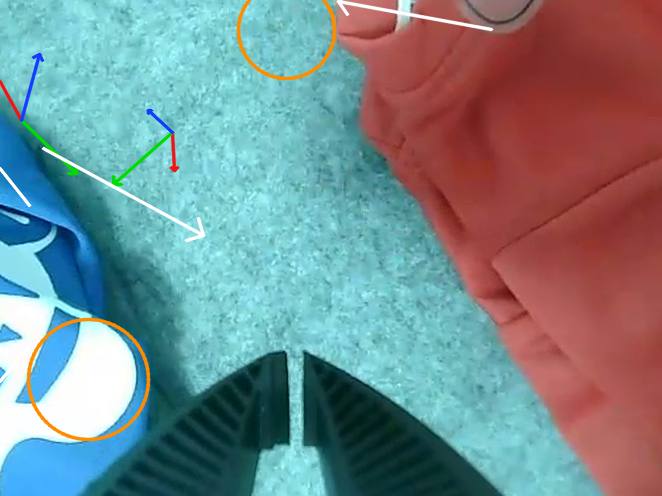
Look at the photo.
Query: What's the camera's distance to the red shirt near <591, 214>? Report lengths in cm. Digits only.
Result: 16.5
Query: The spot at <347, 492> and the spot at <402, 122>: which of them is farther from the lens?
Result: spot at <402, 122>
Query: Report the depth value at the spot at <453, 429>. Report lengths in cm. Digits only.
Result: 19.0
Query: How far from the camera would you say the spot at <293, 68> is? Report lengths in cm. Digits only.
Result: 19.4
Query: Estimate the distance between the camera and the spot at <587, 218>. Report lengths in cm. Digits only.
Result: 16.6
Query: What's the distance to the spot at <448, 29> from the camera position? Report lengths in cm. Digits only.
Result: 14.8
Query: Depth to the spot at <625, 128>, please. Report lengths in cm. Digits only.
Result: 16.2
